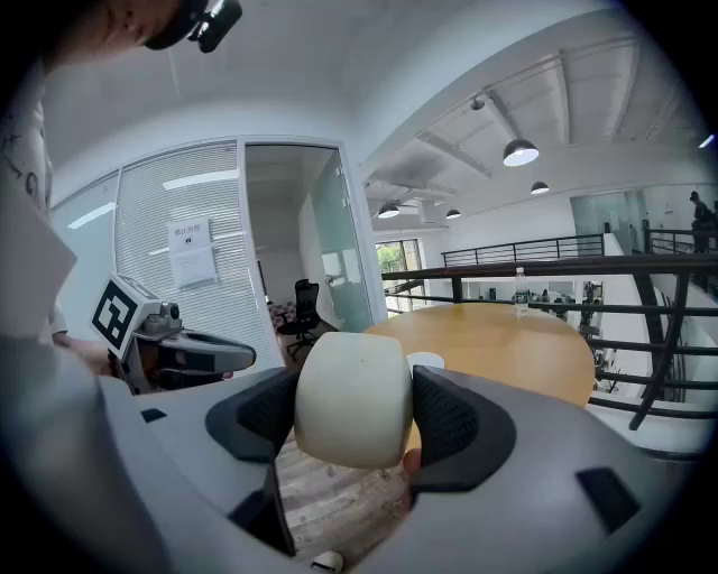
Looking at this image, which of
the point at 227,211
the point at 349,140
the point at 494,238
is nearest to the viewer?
the point at 227,211

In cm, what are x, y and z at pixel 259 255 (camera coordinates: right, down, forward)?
(-236.3, -64.3, 373.3)

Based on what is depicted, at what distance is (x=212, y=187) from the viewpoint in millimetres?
932

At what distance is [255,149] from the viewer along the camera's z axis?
1158 millimetres

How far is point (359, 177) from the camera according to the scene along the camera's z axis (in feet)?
5.100

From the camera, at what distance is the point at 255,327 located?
3.674 feet

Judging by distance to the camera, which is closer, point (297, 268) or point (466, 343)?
point (466, 343)

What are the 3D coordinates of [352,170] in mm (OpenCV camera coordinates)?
(-46, -1110, 1517)

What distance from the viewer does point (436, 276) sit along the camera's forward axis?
1.238 m

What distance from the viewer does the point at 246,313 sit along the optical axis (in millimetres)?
1091

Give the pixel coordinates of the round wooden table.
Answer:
(527,348)

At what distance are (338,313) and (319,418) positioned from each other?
7.692ft

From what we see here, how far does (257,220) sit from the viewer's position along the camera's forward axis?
11.410 ft

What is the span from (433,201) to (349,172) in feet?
13.866

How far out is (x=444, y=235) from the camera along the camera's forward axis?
698.4 centimetres

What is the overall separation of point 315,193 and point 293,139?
0.960 metres

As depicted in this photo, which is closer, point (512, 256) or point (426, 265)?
point (512, 256)

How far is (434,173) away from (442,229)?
9.952 feet
